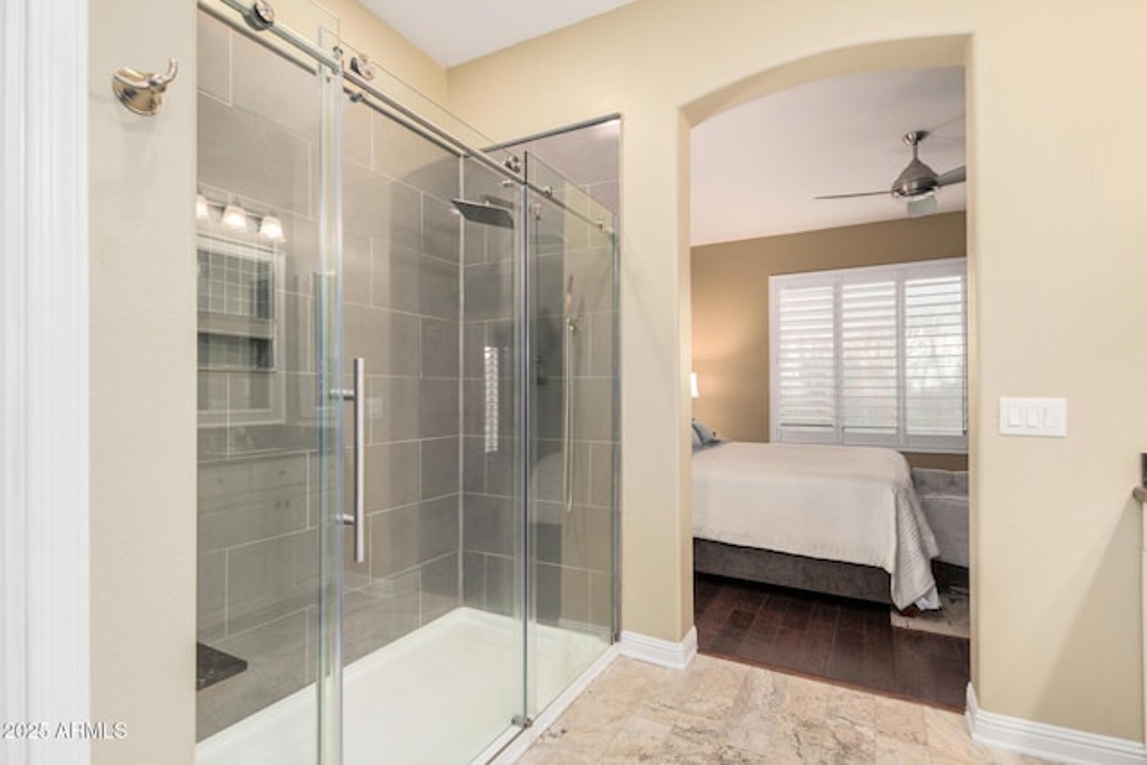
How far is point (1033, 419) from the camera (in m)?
1.799
